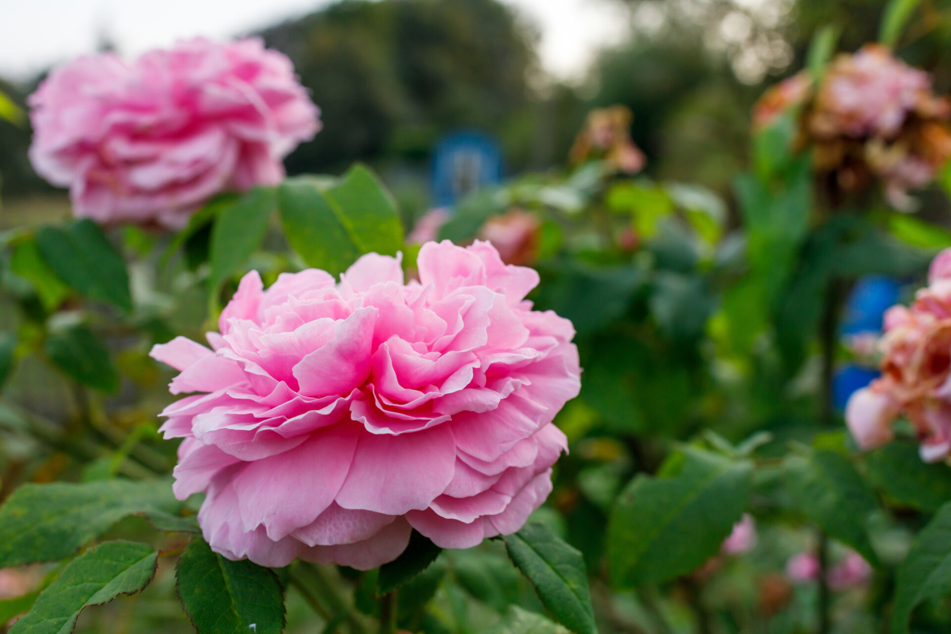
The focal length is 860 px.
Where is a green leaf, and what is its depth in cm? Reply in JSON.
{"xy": [676, 516], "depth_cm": 27.3}
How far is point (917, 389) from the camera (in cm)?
26.3
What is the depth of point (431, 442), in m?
0.20
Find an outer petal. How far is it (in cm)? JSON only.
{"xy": [295, 482], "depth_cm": 19.0}
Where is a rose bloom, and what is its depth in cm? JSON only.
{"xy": [373, 408], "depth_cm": 19.6}
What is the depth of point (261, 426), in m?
0.19
